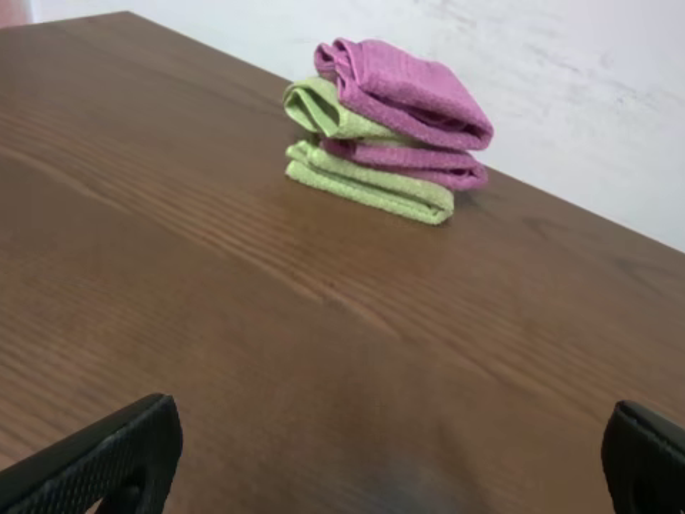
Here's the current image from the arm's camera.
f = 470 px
From where the picture was taken, the spot at pixel x=316, y=100 is about 404 mm away.
Along the camera's viewing axis, the spot at pixel x=191, y=193 is 396 mm out.
A straight line from the spot at pixel x=316, y=100 to the spot at pixel x=567, y=276 would be 292 mm long.
When the spot at pixel x=557, y=300 and the spot at pixel x=447, y=481 are compared by distance to the camera, the closer is the spot at pixel x=447, y=481.
As far as I can tell, the spot at pixel x=497, y=80 is 576 mm from the camera.
Of the spot at pixel x=567, y=276 and the spot at pixel x=555, y=60, the one in front from the camera's view is the spot at pixel x=567, y=276.
